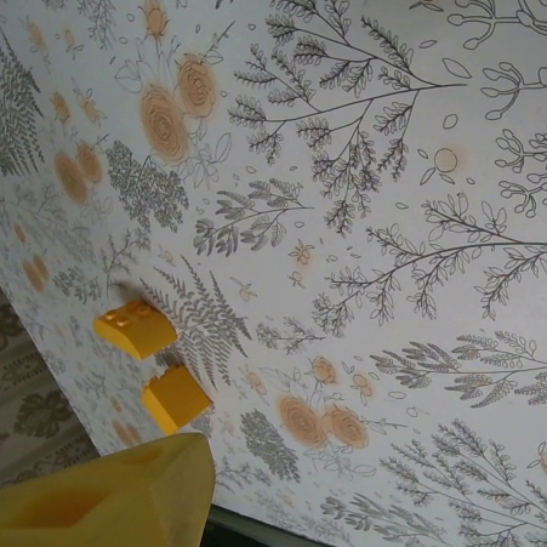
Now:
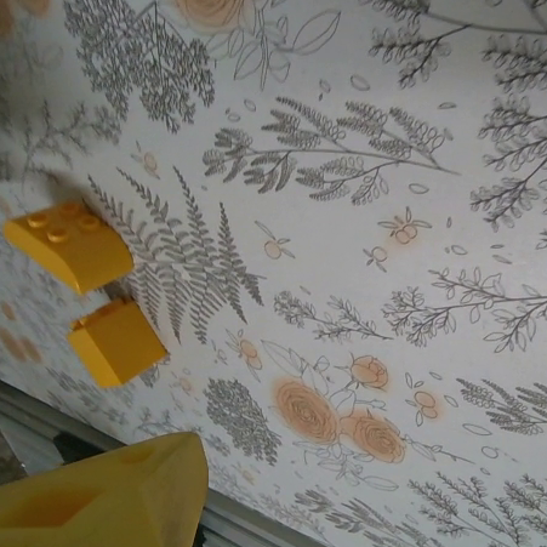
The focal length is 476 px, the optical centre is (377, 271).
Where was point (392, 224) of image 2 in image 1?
[295, 253]
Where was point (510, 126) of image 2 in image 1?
[324, 170]
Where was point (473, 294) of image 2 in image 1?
[351, 286]
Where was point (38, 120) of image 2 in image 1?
[108, 249]
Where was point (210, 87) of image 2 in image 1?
[185, 197]
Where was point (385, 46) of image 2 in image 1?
[255, 145]
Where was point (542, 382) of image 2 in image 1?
[413, 339]
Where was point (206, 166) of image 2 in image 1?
[196, 248]
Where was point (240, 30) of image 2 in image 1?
[190, 158]
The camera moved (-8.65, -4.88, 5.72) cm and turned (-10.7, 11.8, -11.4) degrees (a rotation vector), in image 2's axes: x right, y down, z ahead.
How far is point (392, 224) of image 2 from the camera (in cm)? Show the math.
In image 1: (295, 253)
Lens distortion: small
With the camera's turn undone = (295, 253) rotated by (10.7, -11.8, 11.4) degrees = (200, 131)
Parallax in x = 200 − 392 = -192 px
Pixels from centre = 200 − 377 = -177 px
Depth = (focal length × move right − pixels from centre × move ahead) / parallax = (476 × (-8.65) − (-177) × 5.72) / (-192) = (-4117.4 − (-1012.44)) / (-192) = -3104.96 / (-192) = 16.2 cm
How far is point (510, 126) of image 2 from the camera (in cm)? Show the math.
In image 1: (324, 170)
Lens distortion: small
With the camera's turn undone = (324, 170) rotated by (10.7, -11.8, 11.4) degrees = (248, 46)
Parallax in x = 248 − 510 = -262 px
Pixels from centre = 248 − 377 = -129 px
Depth = (focal length × move right − pixels from centre × move ahead) / parallax = (476 × (-8.65) − (-129) × 5.72) / (-262) = (-4117.4 − (-737.88)) / (-262) = -3379.52 / (-262) = 12.9 cm
